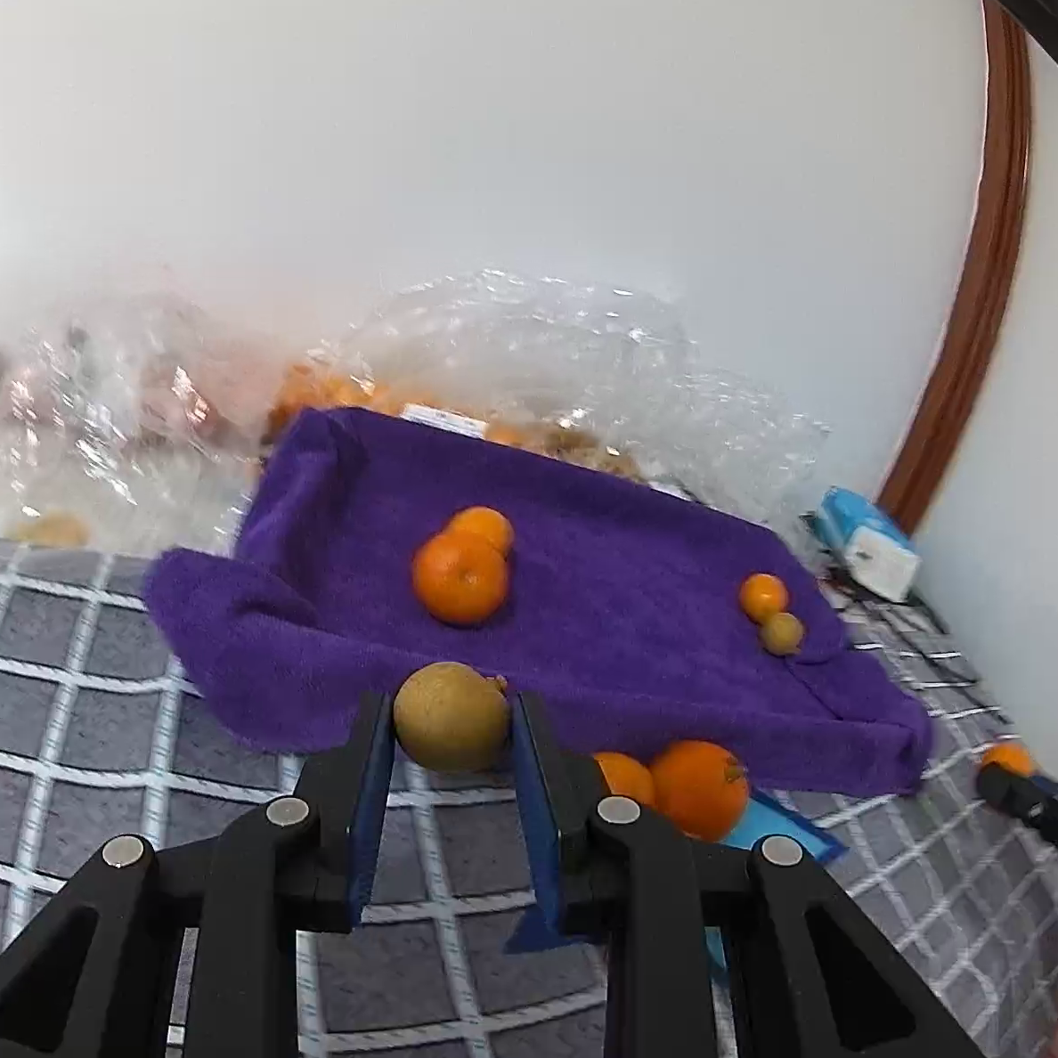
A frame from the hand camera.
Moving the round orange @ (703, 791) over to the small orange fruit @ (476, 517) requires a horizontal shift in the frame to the left.
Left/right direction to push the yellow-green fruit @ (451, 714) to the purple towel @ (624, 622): right.
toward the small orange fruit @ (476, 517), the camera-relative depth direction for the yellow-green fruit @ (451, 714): farther
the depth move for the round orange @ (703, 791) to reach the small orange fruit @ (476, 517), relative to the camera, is farther
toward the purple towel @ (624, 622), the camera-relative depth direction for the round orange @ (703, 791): farther
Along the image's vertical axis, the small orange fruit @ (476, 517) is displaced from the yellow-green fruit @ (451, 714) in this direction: up.
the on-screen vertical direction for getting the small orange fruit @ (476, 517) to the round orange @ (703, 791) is down
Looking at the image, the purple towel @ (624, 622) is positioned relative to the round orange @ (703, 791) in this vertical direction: up.
